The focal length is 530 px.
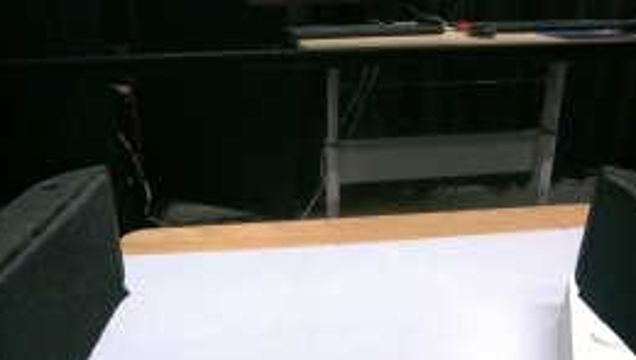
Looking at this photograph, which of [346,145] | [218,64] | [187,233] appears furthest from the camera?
[346,145]

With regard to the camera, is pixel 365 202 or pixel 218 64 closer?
pixel 218 64

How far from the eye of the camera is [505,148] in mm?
1924

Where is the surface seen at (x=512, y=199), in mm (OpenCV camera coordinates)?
(785, 82, 2156)

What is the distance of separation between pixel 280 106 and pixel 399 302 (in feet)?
5.790

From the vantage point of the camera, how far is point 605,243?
0.314 feet

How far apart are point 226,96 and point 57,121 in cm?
79.4

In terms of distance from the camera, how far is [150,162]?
217.9 cm

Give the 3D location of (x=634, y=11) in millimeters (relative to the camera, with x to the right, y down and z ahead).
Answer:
(1215, -645, 2090)

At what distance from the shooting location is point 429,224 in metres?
0.515

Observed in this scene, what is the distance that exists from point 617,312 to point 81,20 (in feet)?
4.917

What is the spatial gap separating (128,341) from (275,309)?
9.6cm

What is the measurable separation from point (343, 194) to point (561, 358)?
1842 mm

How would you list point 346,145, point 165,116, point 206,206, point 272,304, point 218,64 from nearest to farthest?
point 272,304 < point 218,64 < point 346,145 < point 165,116 < point 206,206

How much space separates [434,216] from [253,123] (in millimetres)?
1638

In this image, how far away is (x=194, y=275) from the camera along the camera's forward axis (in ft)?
1.320

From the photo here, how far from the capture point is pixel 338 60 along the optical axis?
1.145m

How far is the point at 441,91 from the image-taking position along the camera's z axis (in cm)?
230.6

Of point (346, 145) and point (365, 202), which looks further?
point (365, 202)

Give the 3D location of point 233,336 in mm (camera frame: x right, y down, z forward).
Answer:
(-53, 98, 327)

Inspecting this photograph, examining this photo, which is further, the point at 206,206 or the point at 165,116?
the point at 206,206

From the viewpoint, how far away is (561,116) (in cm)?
242.0

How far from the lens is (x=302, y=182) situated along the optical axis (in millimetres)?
2200
